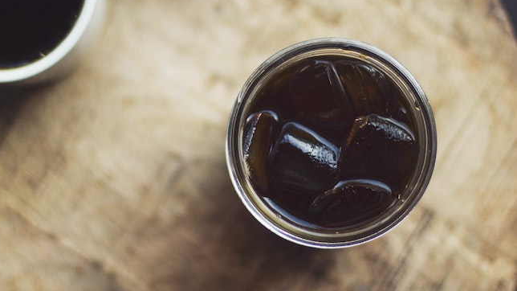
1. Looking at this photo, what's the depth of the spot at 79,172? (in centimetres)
About 35.3 cm from the camera.
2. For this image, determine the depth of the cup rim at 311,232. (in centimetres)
I'd estimate 31.7 cm.
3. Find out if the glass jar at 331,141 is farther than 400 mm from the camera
No
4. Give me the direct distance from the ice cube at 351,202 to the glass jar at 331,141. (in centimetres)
Somewhere around 2.3 cm.
